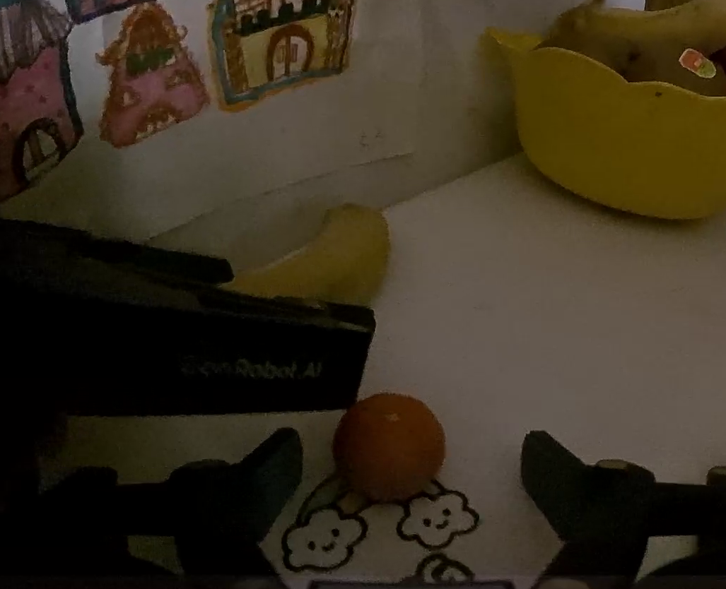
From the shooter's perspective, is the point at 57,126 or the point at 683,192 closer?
the point at 57,126

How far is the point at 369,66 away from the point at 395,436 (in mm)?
209

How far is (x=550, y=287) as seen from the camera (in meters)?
0.246

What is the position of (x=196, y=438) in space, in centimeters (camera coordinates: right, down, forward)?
(-6.0, 5.1, 17.5)

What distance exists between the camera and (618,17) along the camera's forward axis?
0.288m

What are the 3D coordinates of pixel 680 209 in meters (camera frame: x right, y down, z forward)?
(0.194, -0.055, 0.277)

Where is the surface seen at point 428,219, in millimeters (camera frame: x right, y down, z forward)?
(38, -45, 306)

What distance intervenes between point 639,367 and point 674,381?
0.054ft

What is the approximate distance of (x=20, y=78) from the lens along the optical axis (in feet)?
0.492

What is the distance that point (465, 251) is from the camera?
10.84 inches

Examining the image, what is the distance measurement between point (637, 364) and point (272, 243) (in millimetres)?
188

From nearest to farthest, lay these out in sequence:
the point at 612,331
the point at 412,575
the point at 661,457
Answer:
1. the point at 412,575
2. the point at 661,457
3. the point at 612,331

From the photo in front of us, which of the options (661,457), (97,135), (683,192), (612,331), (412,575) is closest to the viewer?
(412,575)

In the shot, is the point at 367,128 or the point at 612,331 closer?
the point at 612,331

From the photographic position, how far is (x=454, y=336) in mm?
217

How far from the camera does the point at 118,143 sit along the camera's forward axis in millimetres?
187

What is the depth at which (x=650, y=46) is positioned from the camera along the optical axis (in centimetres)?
24.7

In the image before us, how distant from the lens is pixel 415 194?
0.342 m

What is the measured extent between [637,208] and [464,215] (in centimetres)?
10.9

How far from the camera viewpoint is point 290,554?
137 mm

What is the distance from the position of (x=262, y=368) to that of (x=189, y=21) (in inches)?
6.44

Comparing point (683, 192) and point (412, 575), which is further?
point (683, 192)

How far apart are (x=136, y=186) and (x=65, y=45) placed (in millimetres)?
67
